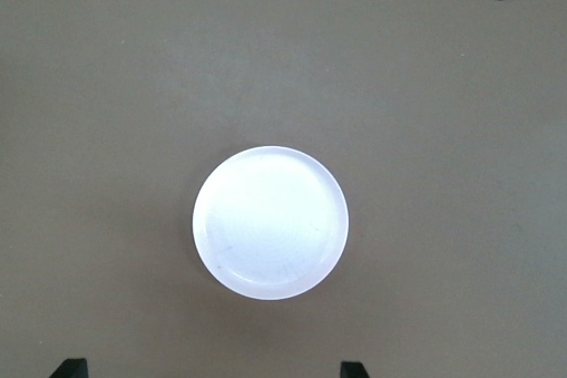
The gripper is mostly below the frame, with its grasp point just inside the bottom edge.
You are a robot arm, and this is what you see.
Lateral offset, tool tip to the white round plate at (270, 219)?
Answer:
4.3 cm right
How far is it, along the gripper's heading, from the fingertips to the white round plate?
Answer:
36.4 cm
